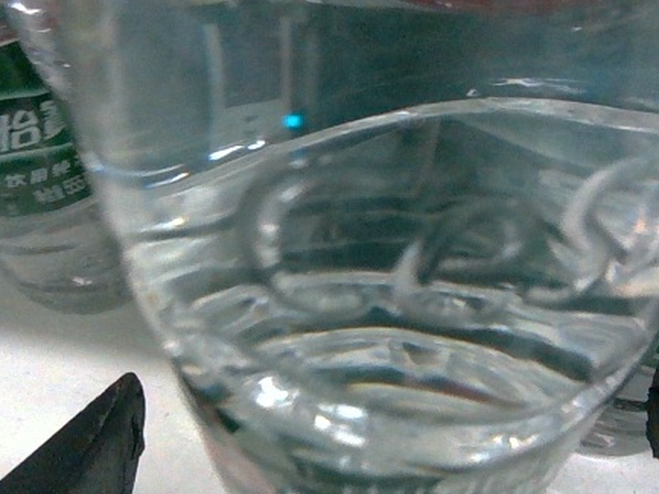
Which is the more faraway one, the spot at pixel (11, 81) or the spot at pixel (40, 250)?
Answer:
the spot at pixel (40, 250)
Along the viewing direction, how far away is the spot at pixel (55, 266)? I need it in cm. Roughly is fine. Say it as you would aloud.
Answer:
twenty-one centimetres
ok so the spot at pixel (8, 66) and the spot at pixel (57, 315), which one is further away from the camera in this shot
Answer:
the spot at pixel (57, 315)
